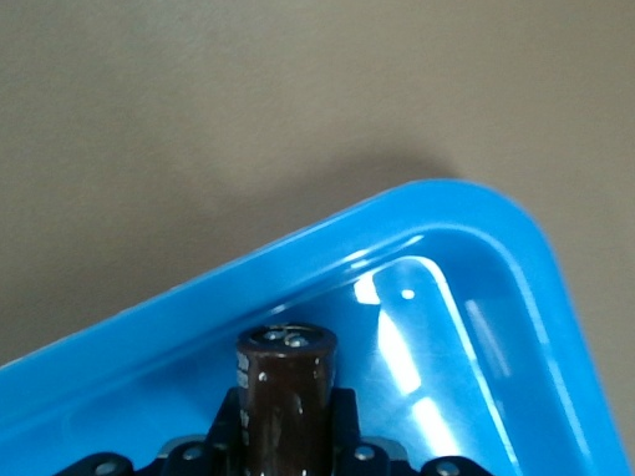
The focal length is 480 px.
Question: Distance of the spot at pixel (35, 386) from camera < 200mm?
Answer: Yes

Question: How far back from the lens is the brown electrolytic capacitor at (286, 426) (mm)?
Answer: Roughly 132mm

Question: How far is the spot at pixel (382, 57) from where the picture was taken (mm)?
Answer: Roughly 154mm

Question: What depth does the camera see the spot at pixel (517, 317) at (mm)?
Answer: Roughly 136mm

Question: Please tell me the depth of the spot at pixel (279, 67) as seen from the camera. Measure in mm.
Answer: Roughly 152mm

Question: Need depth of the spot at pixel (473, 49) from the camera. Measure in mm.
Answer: Roughly 157mm

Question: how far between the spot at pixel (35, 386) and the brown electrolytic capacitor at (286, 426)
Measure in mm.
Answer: Roughly 66mm

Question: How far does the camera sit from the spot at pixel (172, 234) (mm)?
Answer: Roughly 153mm

